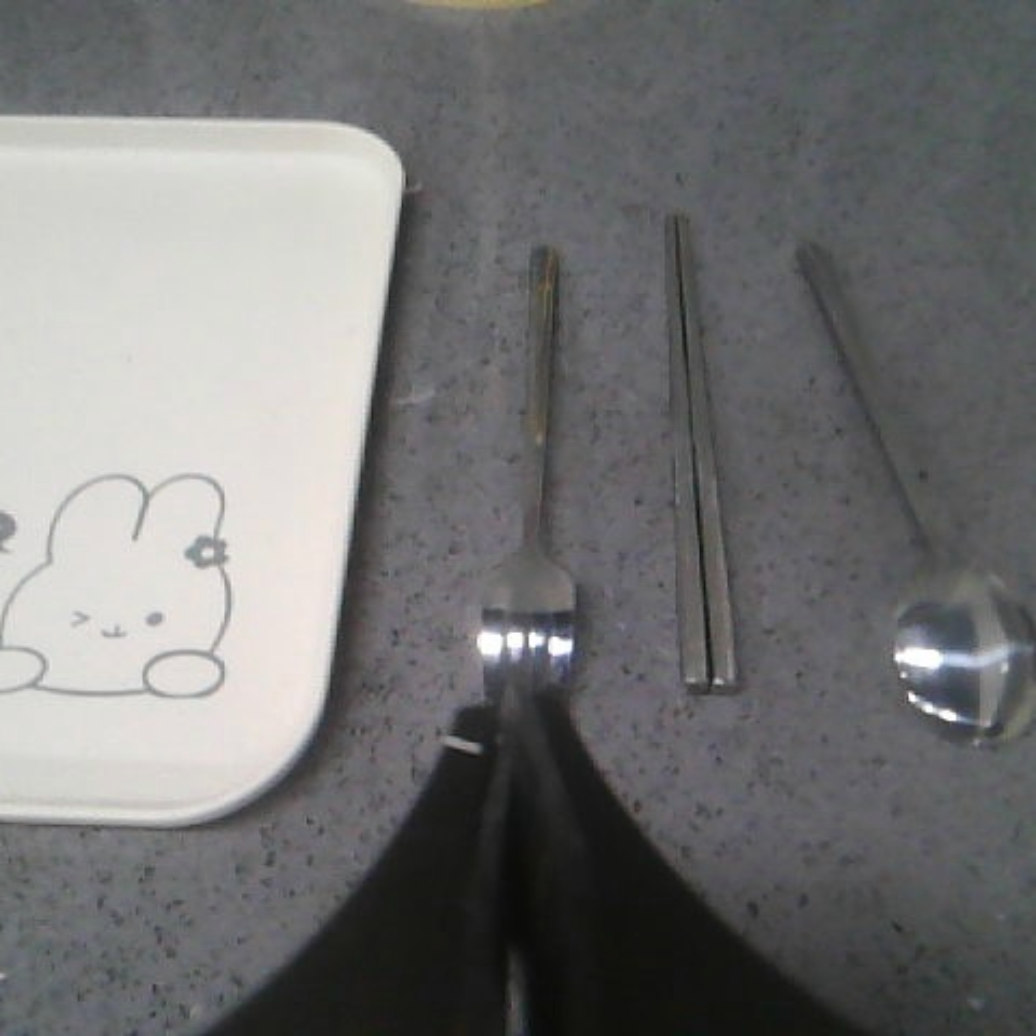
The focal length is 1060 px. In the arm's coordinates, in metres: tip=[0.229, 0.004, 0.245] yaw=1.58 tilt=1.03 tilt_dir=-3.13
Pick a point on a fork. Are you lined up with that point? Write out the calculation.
Fork: pixel (532, 594)
Spot straight below the gripper: below the image
Gap right in the image ≈ 0.003 m
Gap up in the image ≈ 0.108 m
Image right, in the arm's axes = (cos(yaw), sin(yaw)) = (cos(1.58), sin(1.58)) = (-0.009, 1.000)
Image up, in the arm's axes = (-sin(yaw), cos(yaw)) = (-1.000, -0.009)
Move = gap right × image right + gap up × image up = 0.003 × (-0.009, 1.000) + 0.108 × (-1.000, -0.009) = (-0.108, 0.002) m
New position = tip + move = (0.229, 0.004) + (-0.108, 0.002) = (0.121, 0.006) m
Length of the move = √((-0.108)² + 0.002²) = 0.108 m
Lined up (within 0.02 m)? 0.108 ≥ 0.02, so no
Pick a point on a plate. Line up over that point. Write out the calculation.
Plate: pixel (96, 333)
Spot straight below the gripper: below the image
Gap right in the image ≈ -0.135 m
Gap up in the image ≈ 0.209 m
Image right, in the arm's axes = (cos(yaw), sin(yaw)) = (cos(1.58), sin(1.58)) = (-0.009, 1.000)
Image up, in the arm's axes = (-sin(yaw), cos(yaw)) = (-1.000, -0.009)
Move = gap right × image right + gap up × image up = -0.135 × (-0.009, 1.000) + 0.209 × (-1.000, -0.009) = (-0.208, -0.137) m
New position = tip + move = (0.229, 0.004) + (-0.208, -0.137) = (0.021, -0.133) m
Length of the move = √((-0.208)² + (-0.137)²) = 0.249 m
Lined up to begin with (within 0.02 m)? 0.249 ≥ 0.02, so no
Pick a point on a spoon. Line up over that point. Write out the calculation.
Spoon: pixel (968, 659)
Spot straight below the gripper: below the image
Gap right in the image ≈ 0.112 m
Gap up in the image ≈ 0.087 m
Image right, in the arm's axes = (cos(yaw), sin(yaw)) = (cos(1.58), sin(1.58)) = (-0.009, 1.000)
Image up, in the arm's axes = (-sin(yaw), cos(yaw)) = (-1.000, -0.009)
Move = gap right × image right + gap up × image up = 0.112 × (-0.009, 1.000) + 0.087 × (-1.000, -0.009) = (-0.088, 0.111) m
New position = tip + move = (0.229, 0.004) + (-0.088, 0.111) = (0.141, 0.115) m
Length of the move = √((-0.088)² + 0.111²) = 0.142 m
Lined up to begin with (within 0.02 m)? 0.142 ≥ 0.02, so no
